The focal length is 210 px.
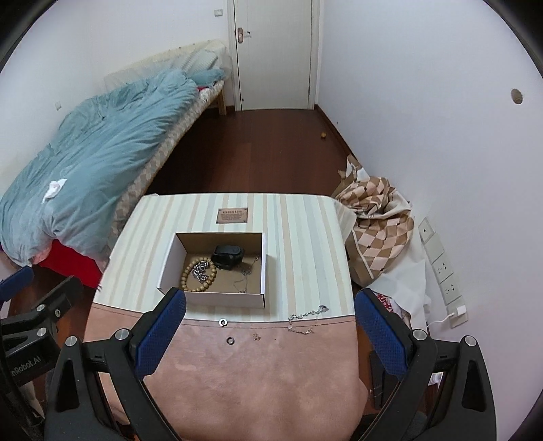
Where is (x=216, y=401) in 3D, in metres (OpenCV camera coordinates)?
(-0.088, 0.278, 0.247)

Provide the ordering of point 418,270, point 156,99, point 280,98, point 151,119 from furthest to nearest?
point 280,98 > point 156,99 > point 151,119 > point 418,270

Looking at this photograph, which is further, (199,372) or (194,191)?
(194,191)

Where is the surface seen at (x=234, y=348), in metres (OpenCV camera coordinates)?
(-0.060, 0.199, 0.311)

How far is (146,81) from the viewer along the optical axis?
1342mm

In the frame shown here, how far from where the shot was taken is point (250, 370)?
286mm

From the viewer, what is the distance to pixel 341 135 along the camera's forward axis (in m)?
1.558

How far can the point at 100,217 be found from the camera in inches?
17.07

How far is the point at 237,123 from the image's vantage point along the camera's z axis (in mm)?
1904

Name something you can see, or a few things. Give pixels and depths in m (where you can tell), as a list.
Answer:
- tabletop (305, 231): 0.466 m
- open cardboard box (217, 299): 0.324 m
- thin chain bracelet (307, 314)
- black watch (228, 256): 0.377 m
- wooden bead bracelet (192, 268)

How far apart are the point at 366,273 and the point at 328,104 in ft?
5.802

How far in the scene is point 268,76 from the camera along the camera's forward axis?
1.842m

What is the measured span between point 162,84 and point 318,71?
1631 mm

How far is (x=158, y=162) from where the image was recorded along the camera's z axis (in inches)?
29.36

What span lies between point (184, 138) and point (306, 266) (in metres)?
1.859

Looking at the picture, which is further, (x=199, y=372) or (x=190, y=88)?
(x=190, y=88)

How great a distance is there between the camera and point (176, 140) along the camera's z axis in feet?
2.892

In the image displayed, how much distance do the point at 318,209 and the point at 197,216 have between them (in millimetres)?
301
